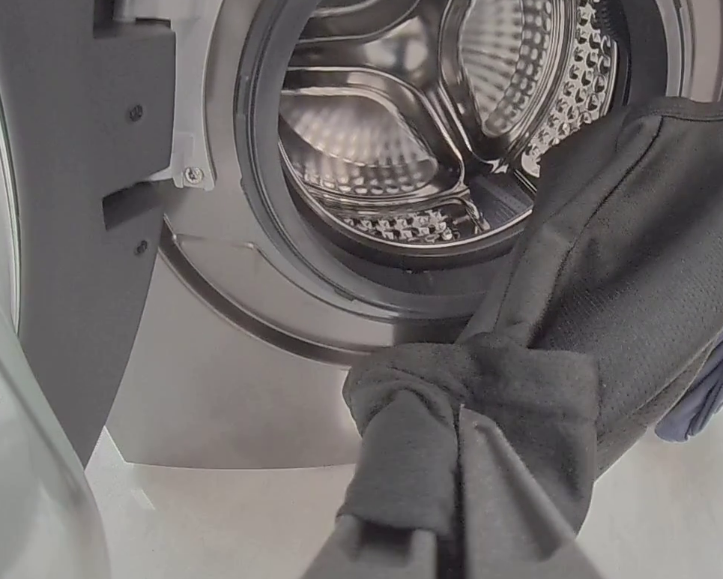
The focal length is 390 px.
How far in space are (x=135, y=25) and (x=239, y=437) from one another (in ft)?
1.297

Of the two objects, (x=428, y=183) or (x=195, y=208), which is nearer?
(x=195, y=208)

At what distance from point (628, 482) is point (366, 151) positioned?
69.8 centimetres

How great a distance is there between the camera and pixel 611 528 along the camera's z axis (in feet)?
1.609

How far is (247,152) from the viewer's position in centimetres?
20.7

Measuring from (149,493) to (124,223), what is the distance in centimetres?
42.3

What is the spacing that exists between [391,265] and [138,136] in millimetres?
250

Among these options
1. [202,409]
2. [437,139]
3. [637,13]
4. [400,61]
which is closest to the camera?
[637,13]

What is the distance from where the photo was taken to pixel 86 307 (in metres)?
0.159

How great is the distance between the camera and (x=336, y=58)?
16.79 inches

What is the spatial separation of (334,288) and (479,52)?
376mm

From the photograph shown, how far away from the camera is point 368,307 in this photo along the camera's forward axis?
1.022ft

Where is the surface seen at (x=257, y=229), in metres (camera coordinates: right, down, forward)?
(-0.066, -0.036, 0.246)

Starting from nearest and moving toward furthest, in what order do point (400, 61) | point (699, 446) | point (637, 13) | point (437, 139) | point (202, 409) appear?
point (637, 13) < point (202, 409) < point (400, 61) < point (437, 139) < point (699, 446)

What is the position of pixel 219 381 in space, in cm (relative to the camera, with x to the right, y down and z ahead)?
(-12.3, 8.1, 33.9)

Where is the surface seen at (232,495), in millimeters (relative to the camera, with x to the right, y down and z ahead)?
(-163, 255, 464)

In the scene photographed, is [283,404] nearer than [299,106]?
Yes

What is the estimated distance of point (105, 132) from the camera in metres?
0.126

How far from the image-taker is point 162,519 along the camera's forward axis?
42.2cm

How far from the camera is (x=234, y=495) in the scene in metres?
0.465

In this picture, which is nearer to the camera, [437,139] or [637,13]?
[637,13]

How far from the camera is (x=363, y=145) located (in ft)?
1.669

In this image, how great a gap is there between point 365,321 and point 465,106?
356 mm
